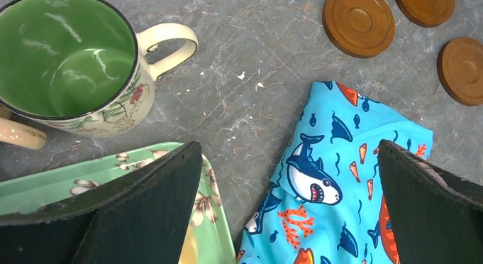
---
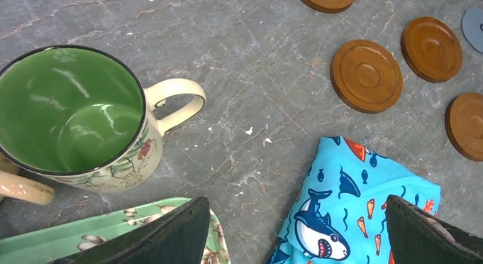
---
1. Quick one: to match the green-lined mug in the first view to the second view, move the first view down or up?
down
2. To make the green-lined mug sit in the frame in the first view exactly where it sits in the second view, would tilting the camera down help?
no
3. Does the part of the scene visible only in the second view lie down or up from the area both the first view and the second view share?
up
